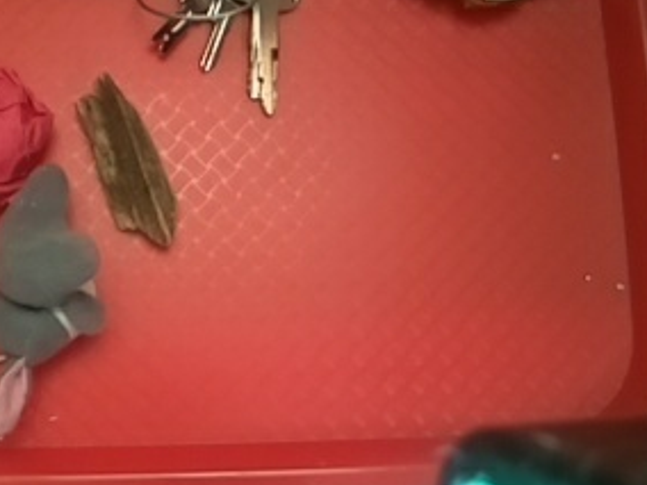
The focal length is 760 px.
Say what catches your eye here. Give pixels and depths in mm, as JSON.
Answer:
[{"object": "red tray", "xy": [431, 358], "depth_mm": 308}, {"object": "grey stuffed toy", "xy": [30, 278], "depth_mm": 258}]

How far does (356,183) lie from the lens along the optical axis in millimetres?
311

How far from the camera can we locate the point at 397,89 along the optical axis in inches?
12.60

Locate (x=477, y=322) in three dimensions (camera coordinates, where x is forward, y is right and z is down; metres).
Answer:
(0.314, 0.061, 0.032)

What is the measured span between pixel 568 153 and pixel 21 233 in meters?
0.223

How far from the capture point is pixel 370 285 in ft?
1.007

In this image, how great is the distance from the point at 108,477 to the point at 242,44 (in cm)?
17.8

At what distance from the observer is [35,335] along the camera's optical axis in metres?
0.261

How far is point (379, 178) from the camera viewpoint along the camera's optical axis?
0.313m

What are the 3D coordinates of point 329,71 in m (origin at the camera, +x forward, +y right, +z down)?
(0.315, 0.003, -0.069)

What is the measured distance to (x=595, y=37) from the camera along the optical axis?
1.122ft

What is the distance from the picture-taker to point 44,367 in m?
0.274

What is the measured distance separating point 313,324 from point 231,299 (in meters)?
0.034

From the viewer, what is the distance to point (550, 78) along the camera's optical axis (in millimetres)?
335

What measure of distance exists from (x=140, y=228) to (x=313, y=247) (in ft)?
0.226
